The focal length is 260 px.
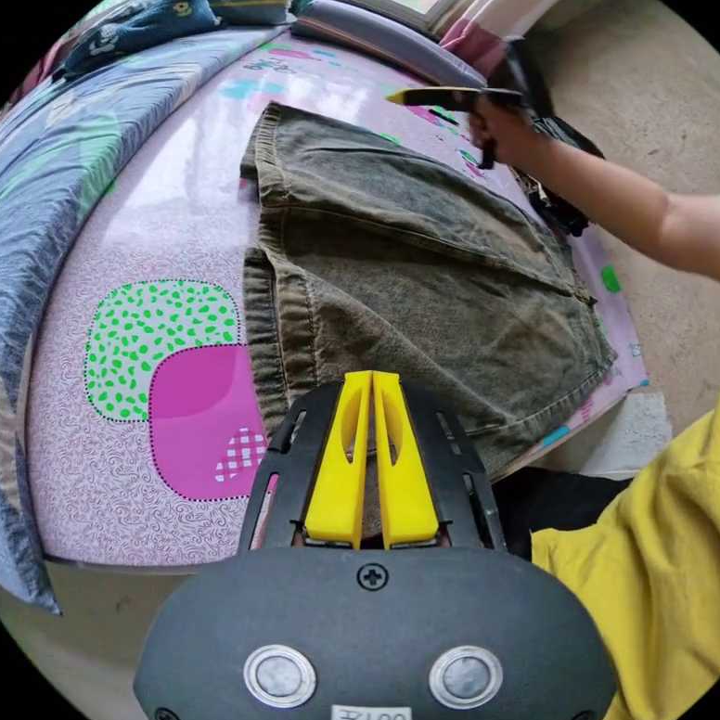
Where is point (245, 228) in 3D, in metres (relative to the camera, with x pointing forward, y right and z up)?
(0.259, -0.129, 0.146)

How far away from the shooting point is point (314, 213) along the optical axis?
28.1 cm

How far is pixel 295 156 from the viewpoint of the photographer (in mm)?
321

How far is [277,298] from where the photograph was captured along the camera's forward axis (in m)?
0.230

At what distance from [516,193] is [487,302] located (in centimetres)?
66.7

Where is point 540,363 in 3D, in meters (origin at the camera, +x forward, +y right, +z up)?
(0.403, 0.325, -0.002)

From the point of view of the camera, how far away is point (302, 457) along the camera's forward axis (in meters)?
0.080

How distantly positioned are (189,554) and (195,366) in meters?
0.157

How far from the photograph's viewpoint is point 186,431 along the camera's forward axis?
0.597 ft

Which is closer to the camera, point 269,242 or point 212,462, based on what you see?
point 212,462

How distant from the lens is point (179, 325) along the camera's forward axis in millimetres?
204

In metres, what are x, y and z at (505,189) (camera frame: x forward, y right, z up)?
(0.648, 0.441, 0.549)

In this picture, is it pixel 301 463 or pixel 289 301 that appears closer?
pixel 301 463

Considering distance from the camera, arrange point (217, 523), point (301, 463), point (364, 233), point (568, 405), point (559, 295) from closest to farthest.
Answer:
point (301, 463), point (217, 523), point (364, 233), point (568, 405), point (559, 295)

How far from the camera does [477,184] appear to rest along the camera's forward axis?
509mm

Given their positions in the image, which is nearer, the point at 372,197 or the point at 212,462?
the point at 212,462

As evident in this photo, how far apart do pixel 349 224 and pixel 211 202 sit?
0.561 feet

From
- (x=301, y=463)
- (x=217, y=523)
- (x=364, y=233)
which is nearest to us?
(x=301, y=463)

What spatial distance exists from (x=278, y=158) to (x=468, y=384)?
1.305 ft

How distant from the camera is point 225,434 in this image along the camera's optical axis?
19.4 cm

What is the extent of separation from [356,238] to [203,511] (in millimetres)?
323

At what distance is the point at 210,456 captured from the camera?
0.605 ft

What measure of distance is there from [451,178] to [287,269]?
0.443 metres
